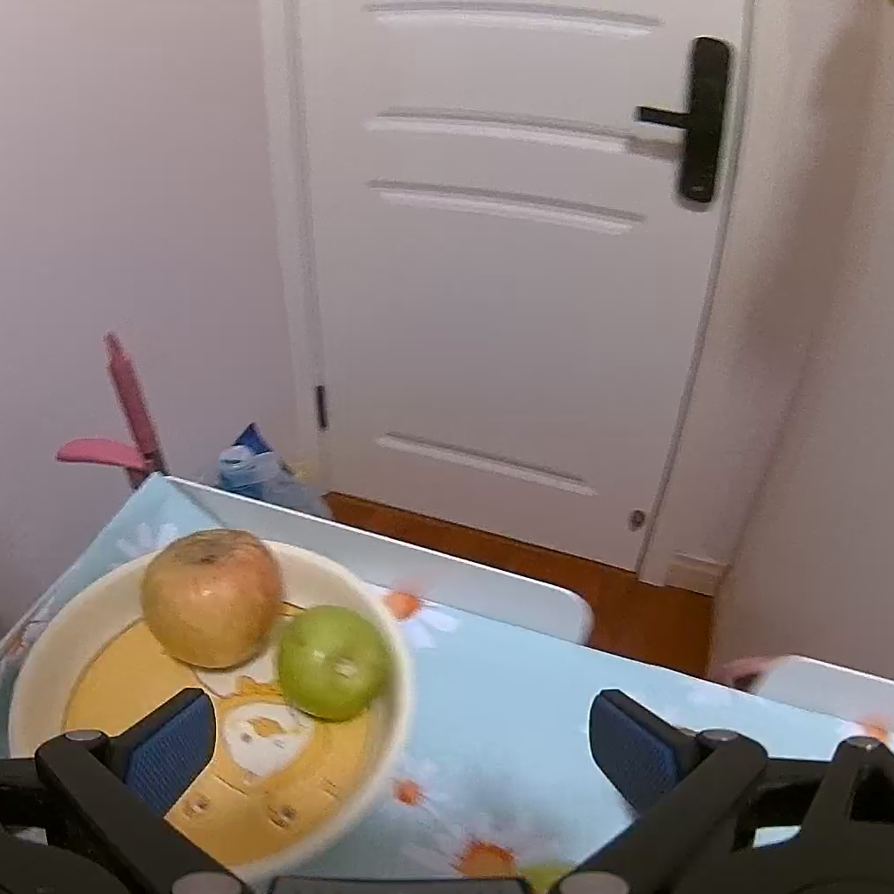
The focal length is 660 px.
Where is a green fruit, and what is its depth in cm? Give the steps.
Location: (332, 662)
Edges: (306, 713), (356, 613)
Size in pixels = sqrt((356 - 306)**2 + (713 - 613)**2) = 112 px
Actual size ~ 5.2 cm
Depth = focal length * actual size / size in pixels = 660 * 5.2 / 112 = 30.6 cm
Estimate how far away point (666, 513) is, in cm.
128.8
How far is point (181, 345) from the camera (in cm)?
106.2
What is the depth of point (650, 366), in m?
1.098
